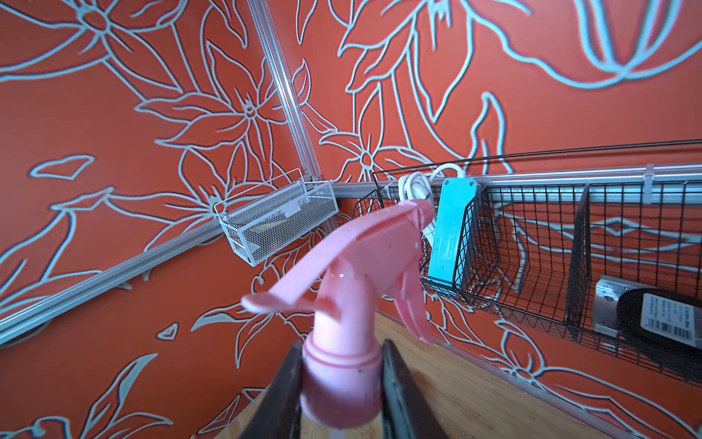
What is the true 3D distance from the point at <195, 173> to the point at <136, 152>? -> 0.110 m
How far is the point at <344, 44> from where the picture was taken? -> 0.491 m
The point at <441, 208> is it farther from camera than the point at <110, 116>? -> no
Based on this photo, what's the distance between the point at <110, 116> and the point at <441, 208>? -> 0.632 m
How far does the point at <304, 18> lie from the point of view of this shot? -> 0.541 m
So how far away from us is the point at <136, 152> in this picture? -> 0.502 m
